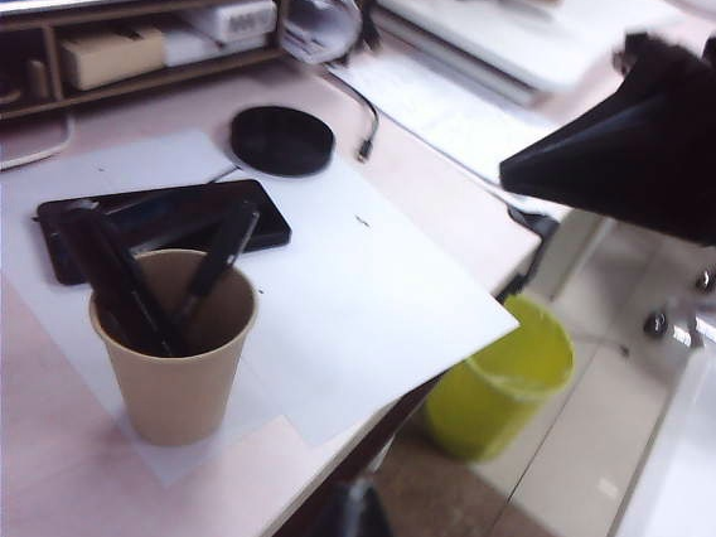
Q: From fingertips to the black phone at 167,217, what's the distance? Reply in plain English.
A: The gap is 39.9 cm.
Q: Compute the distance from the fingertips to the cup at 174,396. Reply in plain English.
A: Something like 22.4 cm.
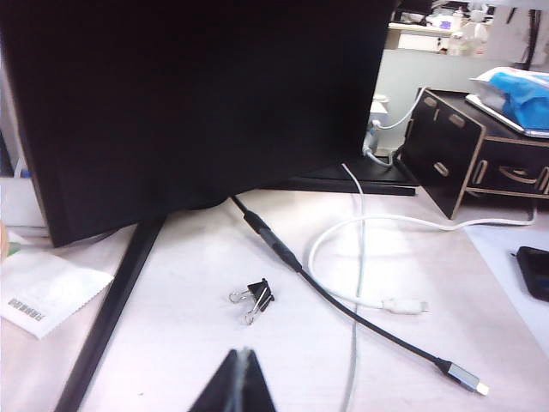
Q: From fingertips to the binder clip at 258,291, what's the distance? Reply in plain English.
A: The gap is 22.3 cm.
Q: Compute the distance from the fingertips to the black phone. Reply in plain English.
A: Something like 41.5 cm.
